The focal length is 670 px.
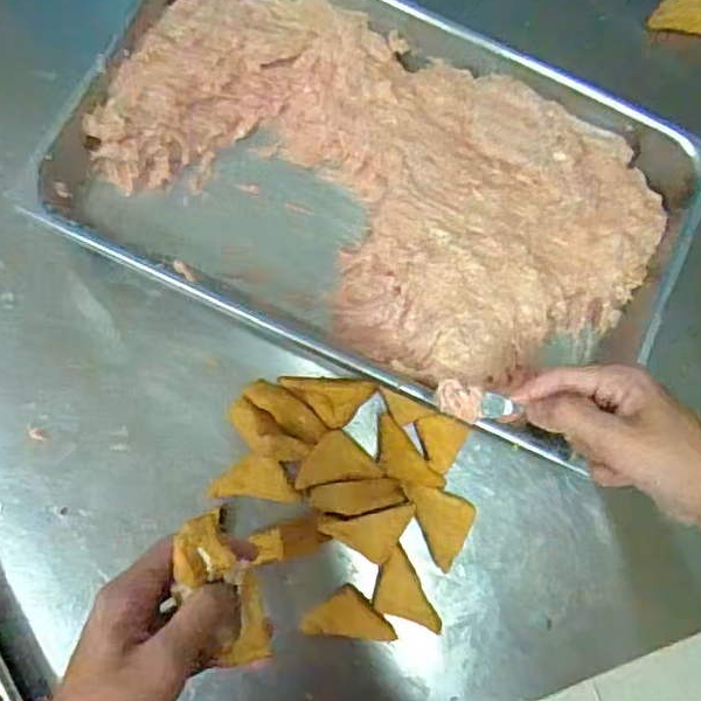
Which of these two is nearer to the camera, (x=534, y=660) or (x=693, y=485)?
(x=693, y=485)

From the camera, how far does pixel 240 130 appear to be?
63.6 cm

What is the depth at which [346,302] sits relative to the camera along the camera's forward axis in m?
0.60

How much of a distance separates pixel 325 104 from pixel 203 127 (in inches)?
4.50

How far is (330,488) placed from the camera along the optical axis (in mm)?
578

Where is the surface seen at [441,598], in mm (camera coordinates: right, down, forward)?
(82, 224, 600)

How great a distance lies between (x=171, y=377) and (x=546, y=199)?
37.6 cm

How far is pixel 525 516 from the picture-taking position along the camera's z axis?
601 millimetres

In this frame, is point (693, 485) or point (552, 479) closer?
point (693, 485)

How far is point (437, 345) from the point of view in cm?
56.6

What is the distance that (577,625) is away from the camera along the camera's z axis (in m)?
0.59

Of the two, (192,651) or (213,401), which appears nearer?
(192,651)

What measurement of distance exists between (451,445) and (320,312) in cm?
16.5

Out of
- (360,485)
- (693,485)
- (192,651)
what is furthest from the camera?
(360,485)

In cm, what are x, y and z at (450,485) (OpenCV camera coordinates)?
(9.2, 12.4, 61.1)

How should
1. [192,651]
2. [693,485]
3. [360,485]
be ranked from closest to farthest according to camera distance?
[192,651]
[693,485]
[360,485]

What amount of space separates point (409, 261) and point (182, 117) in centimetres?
24.0

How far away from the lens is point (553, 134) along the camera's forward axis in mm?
614

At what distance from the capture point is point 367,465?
0.58 metres

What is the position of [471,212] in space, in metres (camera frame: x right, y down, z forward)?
(0.109, -0.124, 0.601)

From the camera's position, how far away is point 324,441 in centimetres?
58.0

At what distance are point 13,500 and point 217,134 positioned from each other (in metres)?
0.37

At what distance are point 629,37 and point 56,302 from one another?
2.154 feet
